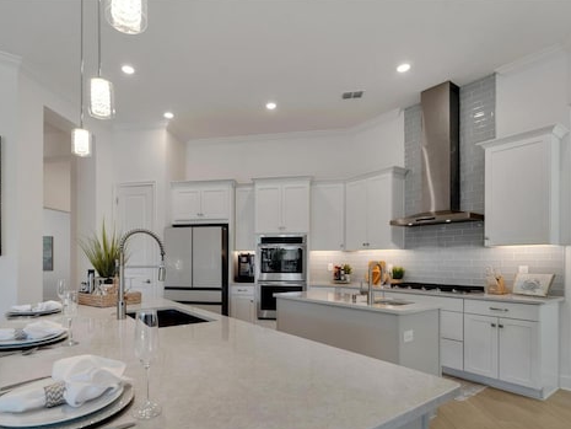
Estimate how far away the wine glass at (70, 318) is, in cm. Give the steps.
Opposite edges: (69, 289), (72, 345)
Real size ~ 25.5 cm
Size in pixels = sqrt((72 - 69)**2 + (345 - 289)**2) = 56 px
Focal length ~ 340 px
Distance from the camera = focal length * real size / size in pixels = 340 * 25.5 / 56 = 154.8 cm
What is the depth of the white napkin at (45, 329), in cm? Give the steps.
Opposite edges: (24, 332), (65, 326)
Real size ~ 17.5 cm
Size in pixels = sqrt((65 - 24)**2 + (332 - 326)**2) = 41 px
Distance from the camera = focal length * real size / size in pixels = 340 * 17.5 / 41 = 145.1 cm
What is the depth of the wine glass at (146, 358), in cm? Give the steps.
Opposite edges: (147, 308), (149, 419)
Real size ~ 26.3 cm
Size in pixels = sqrt((149 - 147)**2 + (419 - 308)**2) = 111 px
Distance from the camera = focal length * real size / size in pixels = 340 * 26.3 / 111 = 80.6 cm
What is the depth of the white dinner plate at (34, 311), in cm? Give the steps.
Opposite edges: (6, 315), (61, 306)
Real size ~ 33.9 cm
Size in pixels = sqrt((61 - 6)**2 + (315 - 306)**2) = 56 px
Distance from the camera = focal length * real size / size in pixels = 340 * 33.9 / 56 = 205.8 cm
